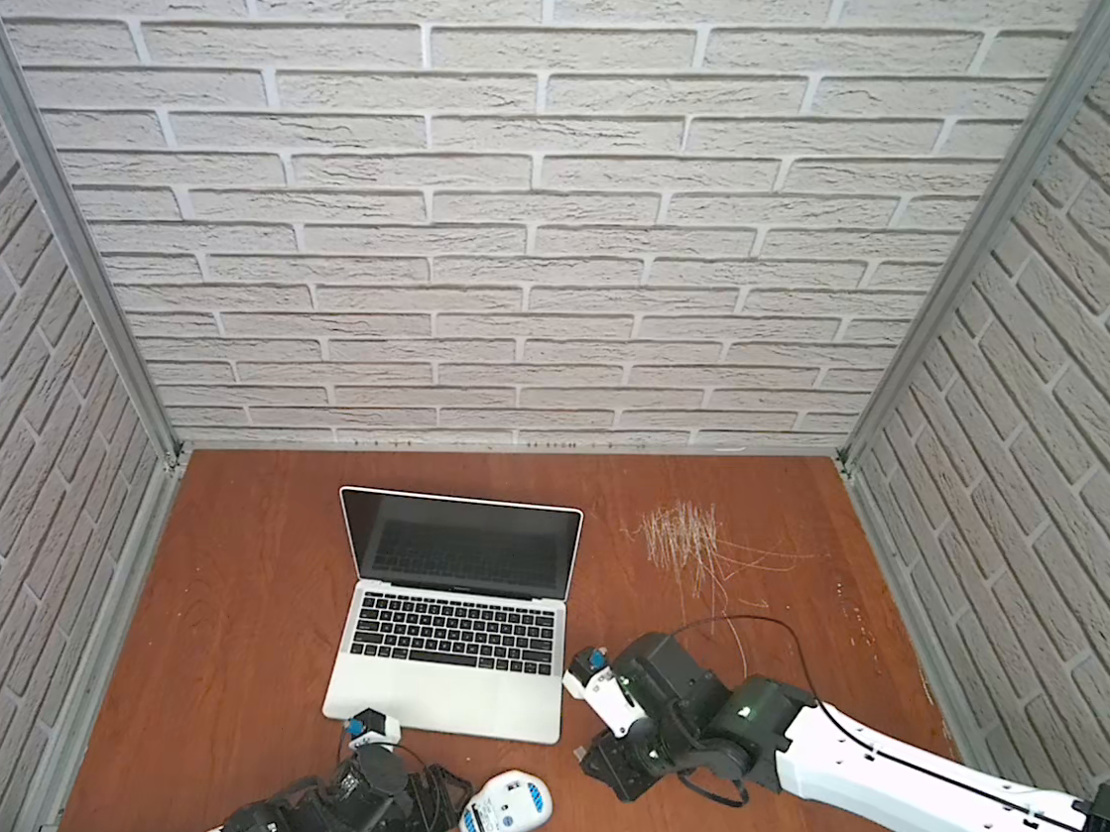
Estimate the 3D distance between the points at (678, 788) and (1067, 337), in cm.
67.9
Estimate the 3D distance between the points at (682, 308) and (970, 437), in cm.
42.9
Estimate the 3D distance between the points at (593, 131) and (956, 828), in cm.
79.9
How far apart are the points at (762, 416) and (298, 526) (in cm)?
79.6
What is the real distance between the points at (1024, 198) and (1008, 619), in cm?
52.4
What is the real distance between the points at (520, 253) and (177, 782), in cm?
81.8
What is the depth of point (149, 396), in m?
1.16
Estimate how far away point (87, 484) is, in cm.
101.8
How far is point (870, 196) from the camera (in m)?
0.93
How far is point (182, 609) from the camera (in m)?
1.03
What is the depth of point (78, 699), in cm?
99.4
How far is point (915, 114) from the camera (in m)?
0.85
